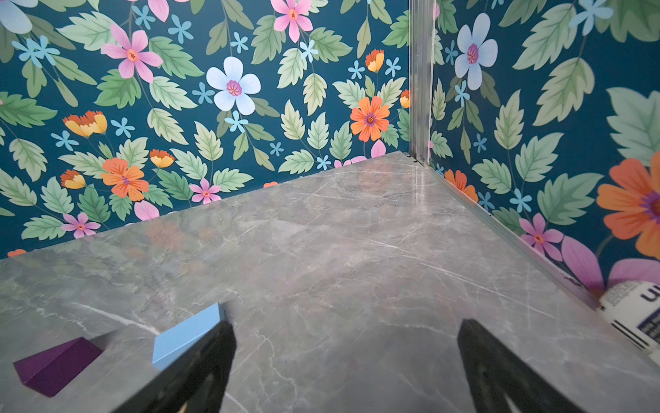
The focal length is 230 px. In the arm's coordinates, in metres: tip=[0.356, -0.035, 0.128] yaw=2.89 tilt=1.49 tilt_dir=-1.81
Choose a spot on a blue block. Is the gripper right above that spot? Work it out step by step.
Blue block: at (182, 336)
Where the gripper would land: below the image
Gap right in the image ≈ -0.176 m
Gap up in the image ≈ 0.075 m
Image right, in the arm's axes = (cos(yaw), sin(yaw)) = (cos(2.89), sin(2.89)) = (-0.969, 0.249)
Image up, in the arm's axes = (-sin(yaw), cos(yaw)) = (-0.249, -0.969)
Move = gap right * image right + gap up * image up = -0.176 * (-0.969, 0.249) + 0.075 * (-0.249, -0.969) = (0.152, -0.116) m
New position = tip + move = (0.356, -0.035) + (0.152, -0.116) = (0.508, -0.151) m
Length of the move = sqrt(0.152^2 + (-0.116)^2) = 0.191 m
Lined up (within 0.02 m)? 0.191 >= 0.02, so no
